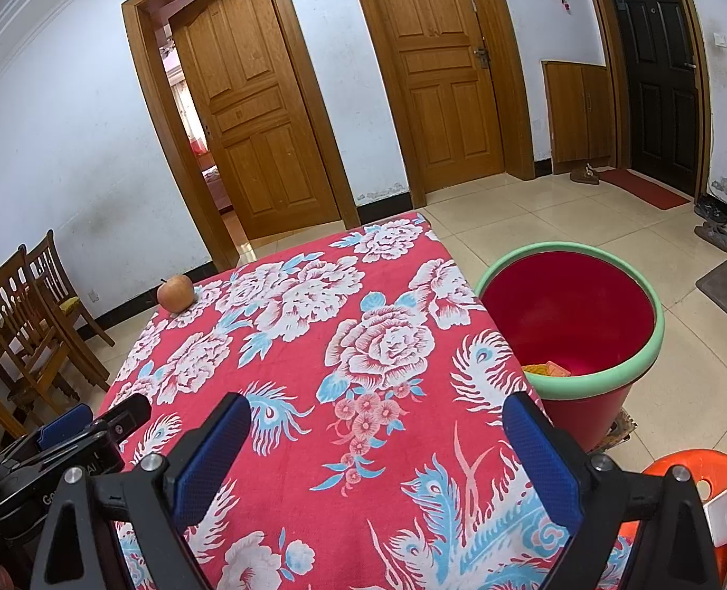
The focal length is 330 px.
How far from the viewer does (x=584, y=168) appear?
6.205 feet

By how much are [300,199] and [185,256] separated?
0.875m

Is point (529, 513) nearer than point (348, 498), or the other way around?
point (529, 513)

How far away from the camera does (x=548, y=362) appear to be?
1.570 ft

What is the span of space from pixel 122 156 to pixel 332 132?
1.323 m

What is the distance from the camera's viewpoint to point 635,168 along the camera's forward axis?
1.850 m

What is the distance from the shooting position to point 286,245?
210.7 cm

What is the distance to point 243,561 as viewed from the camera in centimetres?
16.5

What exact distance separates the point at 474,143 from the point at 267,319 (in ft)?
7.351

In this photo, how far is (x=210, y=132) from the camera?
74.60 inches

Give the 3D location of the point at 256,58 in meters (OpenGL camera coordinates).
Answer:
(-0.687, 1.494, -1.563)

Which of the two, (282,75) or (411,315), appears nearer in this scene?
(411,315)

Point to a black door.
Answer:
[653,64]

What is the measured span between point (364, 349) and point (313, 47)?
179.8 centimetres

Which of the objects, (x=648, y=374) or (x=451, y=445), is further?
(x=648, y=374)

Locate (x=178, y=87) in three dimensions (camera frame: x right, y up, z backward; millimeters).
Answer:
(-2154, 2398, -2720)

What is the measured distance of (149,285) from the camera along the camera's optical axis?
1.928 m

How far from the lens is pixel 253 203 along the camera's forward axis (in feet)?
7.241
